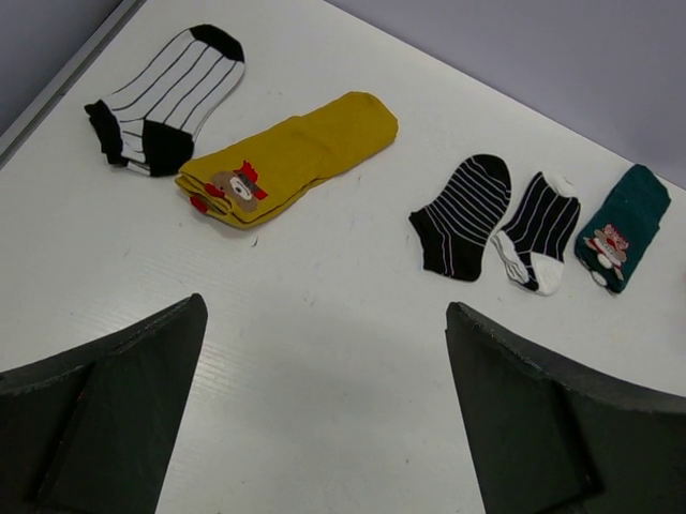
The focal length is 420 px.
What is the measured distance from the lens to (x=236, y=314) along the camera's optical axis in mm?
372

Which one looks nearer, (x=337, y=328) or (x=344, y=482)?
(x=344, y=482)

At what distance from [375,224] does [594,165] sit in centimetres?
40.2

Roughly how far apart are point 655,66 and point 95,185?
67.5 centimetres

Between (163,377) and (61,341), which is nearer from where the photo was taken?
(163,377)

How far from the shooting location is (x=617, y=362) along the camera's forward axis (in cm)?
49.3

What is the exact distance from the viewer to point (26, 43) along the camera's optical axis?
38.7cm

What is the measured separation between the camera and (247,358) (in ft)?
1.182

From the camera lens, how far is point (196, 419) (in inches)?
12.97

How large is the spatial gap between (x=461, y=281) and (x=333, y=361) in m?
0.176

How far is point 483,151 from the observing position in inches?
22.11

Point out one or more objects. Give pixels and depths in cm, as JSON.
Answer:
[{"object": "yellow sock", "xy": [291, 155], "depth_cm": 44.1}]

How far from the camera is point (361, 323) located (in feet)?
1.336

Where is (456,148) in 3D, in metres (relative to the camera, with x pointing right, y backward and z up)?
(0.150, -0.547, 0.146)

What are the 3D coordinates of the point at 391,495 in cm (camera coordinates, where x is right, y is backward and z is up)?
(4.3, -35.4, -20.0)

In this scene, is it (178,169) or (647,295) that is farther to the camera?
(647,295)

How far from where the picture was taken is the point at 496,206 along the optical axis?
0.523 m

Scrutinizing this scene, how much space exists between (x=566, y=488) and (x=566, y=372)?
0.89 inches
